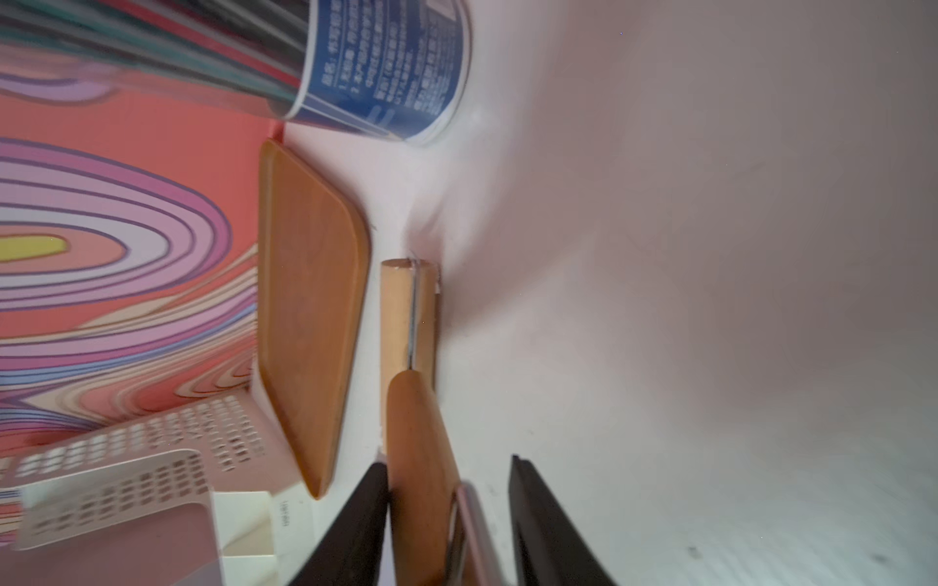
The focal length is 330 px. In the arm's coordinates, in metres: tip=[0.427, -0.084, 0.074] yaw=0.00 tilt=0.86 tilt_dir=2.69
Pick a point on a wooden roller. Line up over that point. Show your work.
Wooden roller: pixel (407, 315)
Spot straight below the gripper: (457, 480)
Error right in the image ≈ -0.077 m
Error up in the image ≈ 0.030 m
Image right, in the arm's axes = (cos(yaw), sin(yaw)) = (cos(0.00), sin(0.00)) = (1.000, 0.000)
Image up, in the arm's axes = (-sin(yaw), cos(yaw)) = (0.000, 1.000)
Move = error right × image right + error up × image up = -0.077 × (1.000, 0.000) + 0.030 × (0.000, 1.000) = (-0.077, 0.030) m
New position = tip + move = (0.427, -0.084) + (-0.077, 0.030) = (0.350, -0.054) m
Distance to move = √((-0.077)² + 0.030²) = 0.083 m
Lined up to begin with (within 0.02 m)? 0.083 ≥ 0.02, so no
